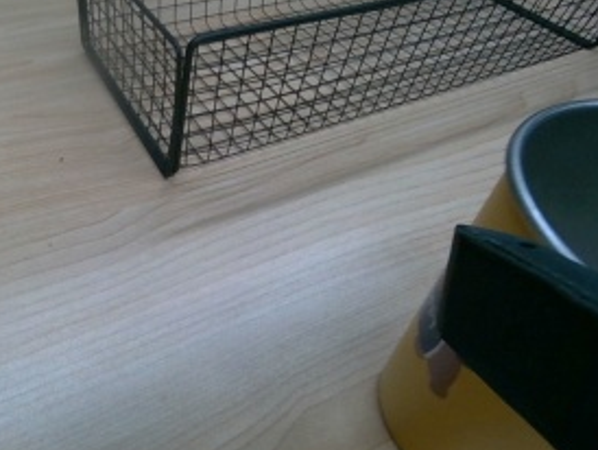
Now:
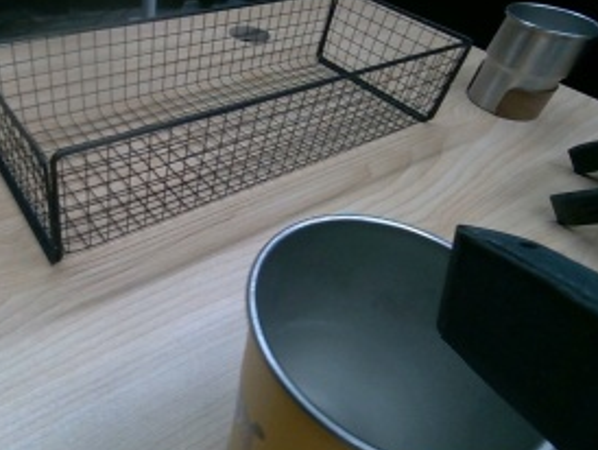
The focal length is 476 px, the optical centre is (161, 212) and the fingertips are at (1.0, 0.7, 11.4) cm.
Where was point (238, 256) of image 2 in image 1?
[374, 184]
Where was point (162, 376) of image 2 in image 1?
[296, 305]
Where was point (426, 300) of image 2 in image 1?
out of view
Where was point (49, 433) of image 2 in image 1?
[174, 353]
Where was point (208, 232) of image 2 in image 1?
[336, 156]
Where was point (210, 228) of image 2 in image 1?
[338, 151]
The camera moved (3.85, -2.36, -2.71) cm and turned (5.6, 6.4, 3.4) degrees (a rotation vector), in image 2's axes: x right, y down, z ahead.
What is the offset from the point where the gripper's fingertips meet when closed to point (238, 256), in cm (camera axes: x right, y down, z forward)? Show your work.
Same point in image 1: (374, 184)
Lens distortion: small
With the camera's turn undone = (374, 184) rotated by (-5.6, -6.4, -3.4) degrees = (312, 220)
Disparity in x = 312 - 238 = 74 px
Pixels from centre = 312 - 161 = 151 px
Depth = (focal length * move right - pixels from centre * move ahead) / disparity = (476 * 3.85 - 151 * (-2.71)) / 74 = (1832.6 - (-409.21)) / 74 = 2241.81 / 74 = 30.3 cm
Right of the camera = (x - centre x) * depth / focal length = (238 - 161) * 30.3 / 476 = 4.9 cm
Down from the camera = (y - centre y) * depth / focal length = (256 - 212) * 30.3 / 476 = 2.8 cm
From the fingertips = (right, down, depth) - fingertips = (4.9, 2.8, 30.3) - (1.0, 0.7, 11.4) = (3.9, 2.1, 18.9) cm
Between the fingers? no
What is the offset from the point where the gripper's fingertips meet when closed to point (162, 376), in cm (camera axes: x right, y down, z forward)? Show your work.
Same point in image 1: (296, 305)
Lens distortion: small
With the camera's turn undone = (296, 305) rotated by (-5.6, -6.4, -3.4) degrees = (249, 345)
Disparity in x = 249 - 162 = 87 px
Pixels from centre = 249 - 161 = 88 px
Depth = (focal length * move right - pixels from centre * move ahead) / disparity = (476 * 3.85 - 88 * (-2.71)) / 87 = (1832.6 - (-238.48)) / 87 = 2071.08 / 87 = 23.8 cm
Right of the camera = (x - centre x) * depth / focal length = (162 - 161) * 23.8 / 476 = 0.1 cm
Down from the camera = (y - centre y) * depth / focal length = (376 - 212) * 23.8 / 476 = 8.2 cm
From the fingertips = (right, down, depth) - fingertips = (0.1, 8.2, 23.8) - (1.0, 0.7, 11.4) = (-0.9, 7.5, 12.4) cm
Between the fingers? no
